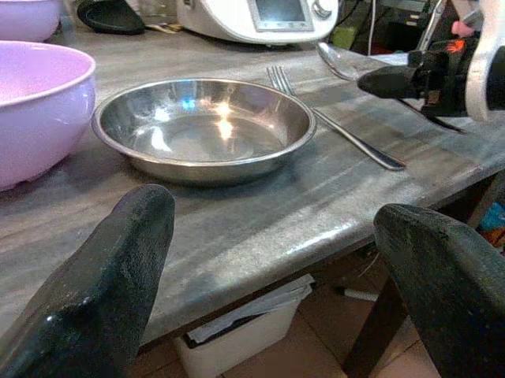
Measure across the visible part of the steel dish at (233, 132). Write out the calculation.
True span: about 14.1 cm
Opposite edges: (95, 132), (314, 132)
Span in pixels = 314 - 95 = 219 px
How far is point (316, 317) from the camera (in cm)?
90.7
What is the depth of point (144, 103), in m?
0.253
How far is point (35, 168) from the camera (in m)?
0.179
